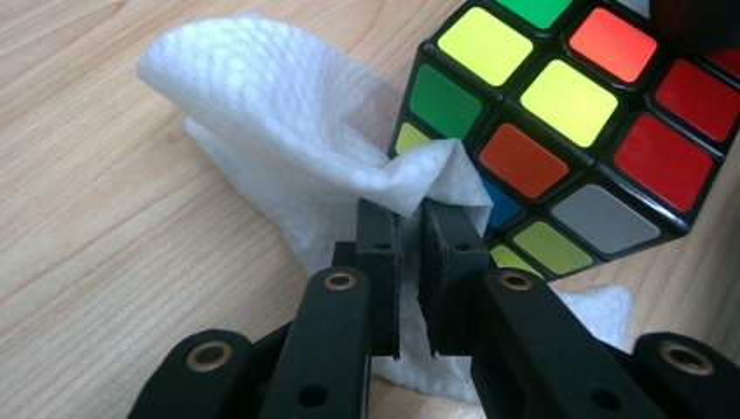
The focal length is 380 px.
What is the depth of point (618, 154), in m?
0.068
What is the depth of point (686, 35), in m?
0.070
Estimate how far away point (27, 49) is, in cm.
12.5
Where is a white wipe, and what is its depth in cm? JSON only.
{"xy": [299, 147], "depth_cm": 7.4}
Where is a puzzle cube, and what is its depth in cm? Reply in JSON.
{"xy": [561, 123], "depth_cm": 7.0}
